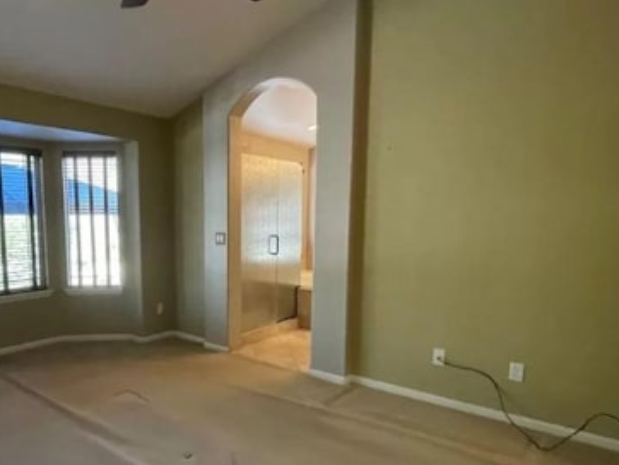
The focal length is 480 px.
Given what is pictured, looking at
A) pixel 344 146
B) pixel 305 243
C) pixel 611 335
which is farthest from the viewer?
pixel 305 243

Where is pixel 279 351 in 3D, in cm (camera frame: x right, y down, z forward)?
(-33, 121, 478)

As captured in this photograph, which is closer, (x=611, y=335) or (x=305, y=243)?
(x=611, y=335)

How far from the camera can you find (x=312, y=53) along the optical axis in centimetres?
399

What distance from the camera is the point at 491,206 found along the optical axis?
3.49 m

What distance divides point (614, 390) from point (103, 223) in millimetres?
4468

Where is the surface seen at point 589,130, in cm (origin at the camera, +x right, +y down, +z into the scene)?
(158, -57, 323)

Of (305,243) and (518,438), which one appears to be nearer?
(518,438)

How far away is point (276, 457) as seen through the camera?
2688 mm

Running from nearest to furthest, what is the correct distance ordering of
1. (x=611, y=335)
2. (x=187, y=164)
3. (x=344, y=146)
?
1. (x=611, y=335)
2. (x=344, y=146)
3. (x=187, y=164)

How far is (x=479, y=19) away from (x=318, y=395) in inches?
111

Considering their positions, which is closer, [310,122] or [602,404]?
[602,404]

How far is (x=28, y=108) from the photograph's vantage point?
3.77m

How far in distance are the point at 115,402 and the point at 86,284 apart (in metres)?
1.98

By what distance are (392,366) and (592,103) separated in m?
2.13

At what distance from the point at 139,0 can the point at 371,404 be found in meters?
3.00

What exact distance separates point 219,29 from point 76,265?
9.19ft

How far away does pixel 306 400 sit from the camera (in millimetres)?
3539

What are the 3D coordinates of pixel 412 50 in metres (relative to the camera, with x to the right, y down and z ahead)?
(0.68, -1.28, 3.73)

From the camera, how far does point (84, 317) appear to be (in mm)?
4796

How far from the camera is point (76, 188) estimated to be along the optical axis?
4.76 meters

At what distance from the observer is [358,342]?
396 centimetres

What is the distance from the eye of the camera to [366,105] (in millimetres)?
3897
